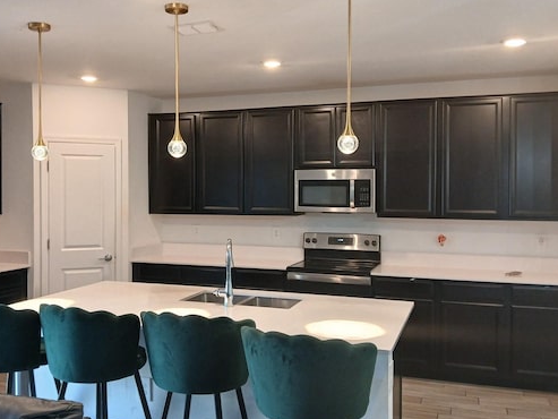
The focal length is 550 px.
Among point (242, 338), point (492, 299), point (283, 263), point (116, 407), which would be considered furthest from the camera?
point (283, 263)

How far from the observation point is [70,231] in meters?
4.88

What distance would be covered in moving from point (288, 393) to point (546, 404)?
274 centimetres

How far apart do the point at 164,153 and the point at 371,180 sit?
205cm

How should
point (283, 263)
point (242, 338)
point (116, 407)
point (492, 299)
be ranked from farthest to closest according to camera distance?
point (283, 263), point (492, 299), point (116, 407), point (242, 338)

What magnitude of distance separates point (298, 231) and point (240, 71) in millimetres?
1686

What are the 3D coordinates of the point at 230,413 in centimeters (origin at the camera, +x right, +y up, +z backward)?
(-25, -103, -280)

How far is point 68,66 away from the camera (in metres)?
4.14

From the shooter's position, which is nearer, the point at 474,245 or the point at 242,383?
the point at 242,383

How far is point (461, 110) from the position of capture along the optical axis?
15.0ft

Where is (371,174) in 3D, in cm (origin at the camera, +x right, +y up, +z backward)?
(79, 30, -477)

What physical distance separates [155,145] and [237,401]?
10.7ft

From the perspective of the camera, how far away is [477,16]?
309cm

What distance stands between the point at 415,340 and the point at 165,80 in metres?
3.01

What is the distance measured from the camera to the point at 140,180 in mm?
5348

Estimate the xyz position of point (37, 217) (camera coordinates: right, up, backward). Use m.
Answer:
(-2.12, -0.08, -4.73)

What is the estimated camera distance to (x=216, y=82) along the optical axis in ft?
15.9

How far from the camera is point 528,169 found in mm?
4445

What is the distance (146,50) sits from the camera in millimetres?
3711

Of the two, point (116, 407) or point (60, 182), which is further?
point (60, 182)

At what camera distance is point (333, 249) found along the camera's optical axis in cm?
520

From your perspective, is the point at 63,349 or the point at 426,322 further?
the point at 426,322

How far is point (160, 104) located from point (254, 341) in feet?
13.3
